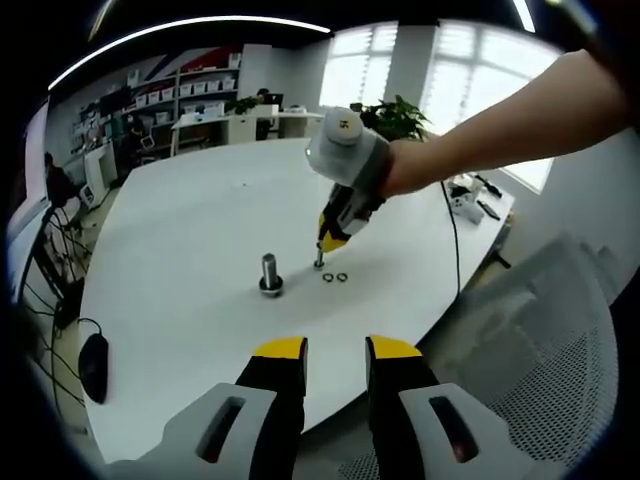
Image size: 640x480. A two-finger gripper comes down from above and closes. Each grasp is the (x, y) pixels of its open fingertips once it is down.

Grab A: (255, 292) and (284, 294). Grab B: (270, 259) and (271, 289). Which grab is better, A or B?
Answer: B

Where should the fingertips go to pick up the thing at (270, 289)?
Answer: [[257, 274], [283, 274]]

